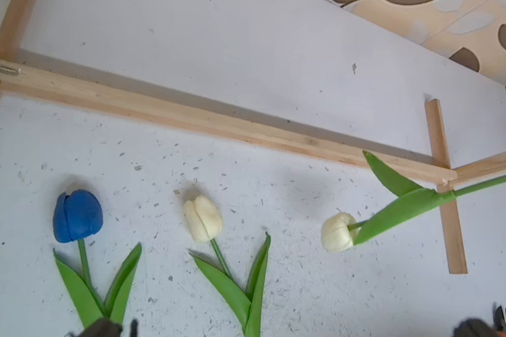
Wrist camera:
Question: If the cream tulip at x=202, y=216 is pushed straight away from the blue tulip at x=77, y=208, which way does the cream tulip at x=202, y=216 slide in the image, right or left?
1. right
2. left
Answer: 1.

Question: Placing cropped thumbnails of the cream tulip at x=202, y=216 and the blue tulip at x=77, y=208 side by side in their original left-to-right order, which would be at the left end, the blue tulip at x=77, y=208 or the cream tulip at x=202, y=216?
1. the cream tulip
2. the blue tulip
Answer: 2.

